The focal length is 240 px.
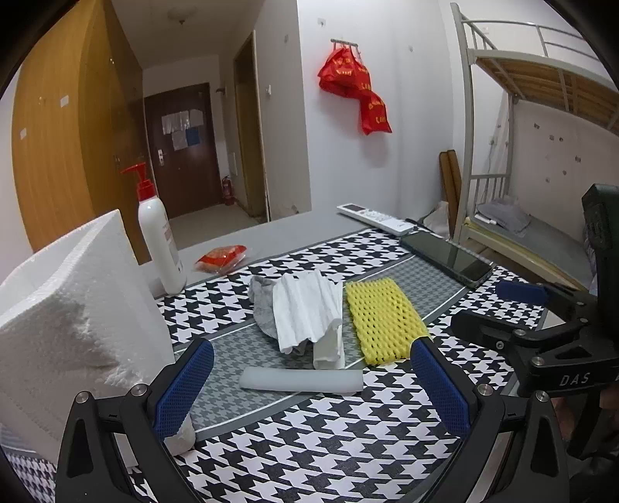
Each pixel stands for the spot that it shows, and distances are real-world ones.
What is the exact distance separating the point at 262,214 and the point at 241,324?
8.765ft

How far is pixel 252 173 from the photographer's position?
2525mm

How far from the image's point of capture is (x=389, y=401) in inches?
6.73

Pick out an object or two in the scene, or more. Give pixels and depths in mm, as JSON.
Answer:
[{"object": "foam tube", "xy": [301, 380], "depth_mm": 188}]

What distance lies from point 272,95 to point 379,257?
1628mm

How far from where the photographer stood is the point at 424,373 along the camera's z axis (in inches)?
3.57

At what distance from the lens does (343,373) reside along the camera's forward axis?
0.625 feet

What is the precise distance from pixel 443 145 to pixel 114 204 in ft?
8.935

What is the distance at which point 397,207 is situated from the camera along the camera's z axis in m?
1.761

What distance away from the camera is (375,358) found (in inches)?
7.88

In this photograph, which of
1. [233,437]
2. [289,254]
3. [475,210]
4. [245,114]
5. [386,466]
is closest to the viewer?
[386,466]

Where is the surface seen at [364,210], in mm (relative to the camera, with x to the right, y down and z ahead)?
(117, -130, 508)

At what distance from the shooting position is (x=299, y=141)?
127.6cm

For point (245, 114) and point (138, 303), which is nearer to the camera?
point (138, 303)

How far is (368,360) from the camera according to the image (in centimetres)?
20.2

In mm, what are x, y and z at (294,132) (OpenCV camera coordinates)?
(-100, -832, 1277)

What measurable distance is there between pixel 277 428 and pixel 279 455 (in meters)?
0.025

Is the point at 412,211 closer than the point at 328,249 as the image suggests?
No
